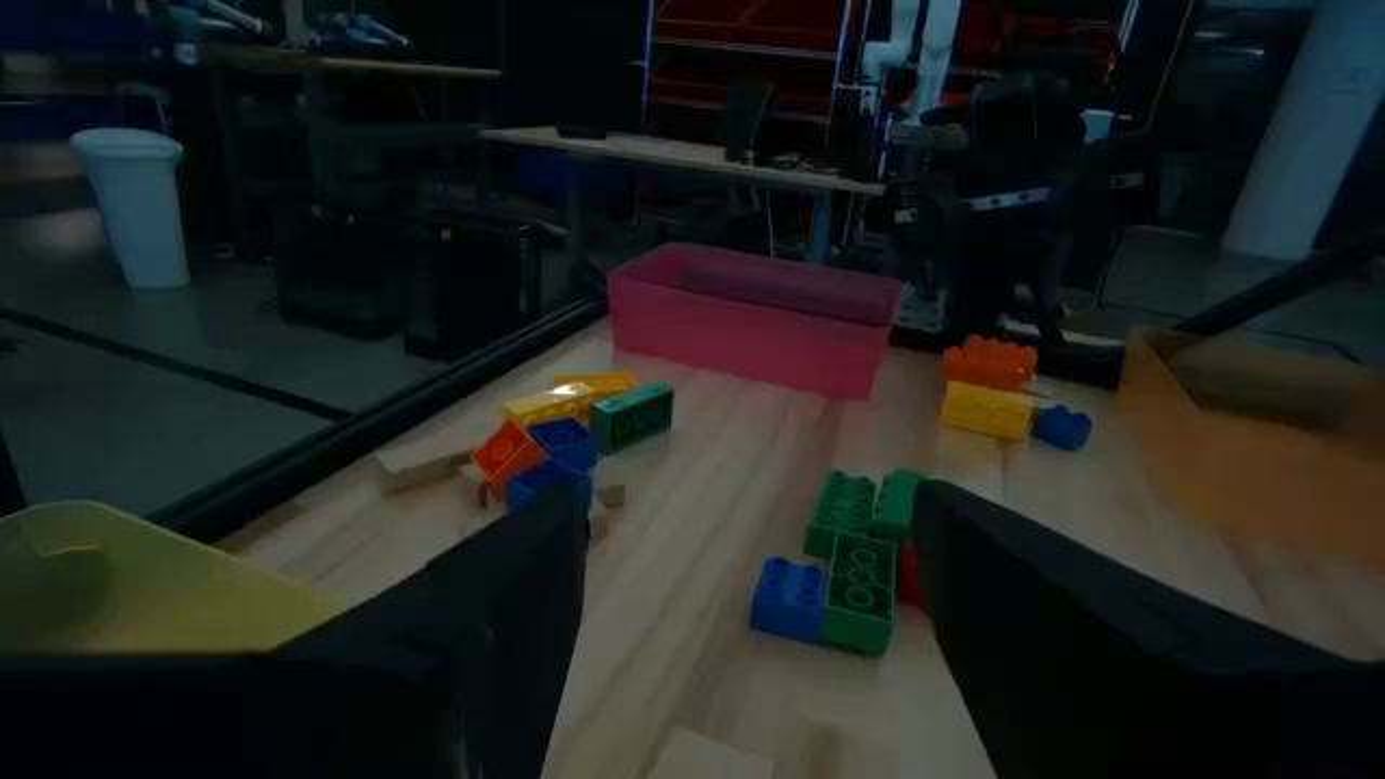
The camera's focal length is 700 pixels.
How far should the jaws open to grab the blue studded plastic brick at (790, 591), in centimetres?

Around 3.2 cm, I'd say.

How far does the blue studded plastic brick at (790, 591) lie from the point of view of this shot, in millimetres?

Close to 331 mm.

